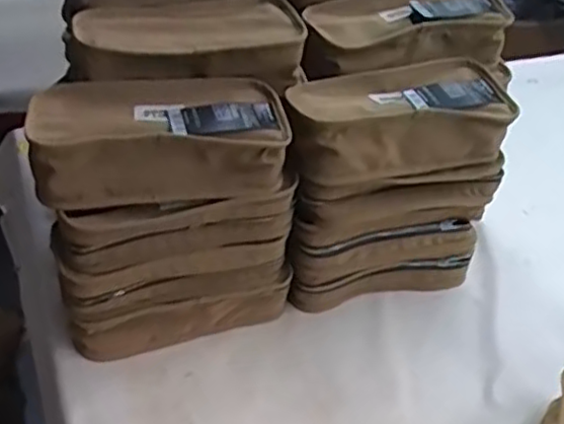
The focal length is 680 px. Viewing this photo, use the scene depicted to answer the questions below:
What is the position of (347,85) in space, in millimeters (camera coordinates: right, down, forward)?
(56, -107, 577)

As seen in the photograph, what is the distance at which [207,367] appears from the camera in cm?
56.5

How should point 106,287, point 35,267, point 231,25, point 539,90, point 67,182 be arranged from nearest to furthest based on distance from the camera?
point 67,182 → point 106,287 → point 231,25 → point 35,267 → point 539,90

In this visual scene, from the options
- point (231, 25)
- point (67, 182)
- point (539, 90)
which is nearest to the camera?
point (67, 182)

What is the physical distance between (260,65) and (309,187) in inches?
4.22

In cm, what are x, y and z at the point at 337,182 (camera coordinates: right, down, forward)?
(4.4, -2.3, 53.1)

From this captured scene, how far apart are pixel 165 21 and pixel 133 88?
83 millimetres

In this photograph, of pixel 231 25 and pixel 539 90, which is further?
pixel 539 90

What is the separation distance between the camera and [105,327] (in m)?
0.547

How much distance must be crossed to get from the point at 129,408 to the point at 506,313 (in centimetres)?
34.5

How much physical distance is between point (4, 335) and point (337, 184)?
2.279 ft

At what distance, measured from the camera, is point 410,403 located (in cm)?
53.6

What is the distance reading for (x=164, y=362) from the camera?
56.9 centimetres

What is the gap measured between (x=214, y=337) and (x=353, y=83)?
251 millimetres

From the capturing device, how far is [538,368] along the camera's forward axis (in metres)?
0.571

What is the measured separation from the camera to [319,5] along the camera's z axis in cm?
64.2

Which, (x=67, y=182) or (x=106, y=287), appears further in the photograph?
(x=106, y=287)

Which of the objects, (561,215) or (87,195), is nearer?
(87,195)

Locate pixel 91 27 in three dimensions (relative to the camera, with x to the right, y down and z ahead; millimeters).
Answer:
(-153, -148, 541)

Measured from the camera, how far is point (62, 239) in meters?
0.506

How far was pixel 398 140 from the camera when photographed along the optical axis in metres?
0.533

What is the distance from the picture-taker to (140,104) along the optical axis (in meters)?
0.528

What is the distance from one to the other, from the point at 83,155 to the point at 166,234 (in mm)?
93
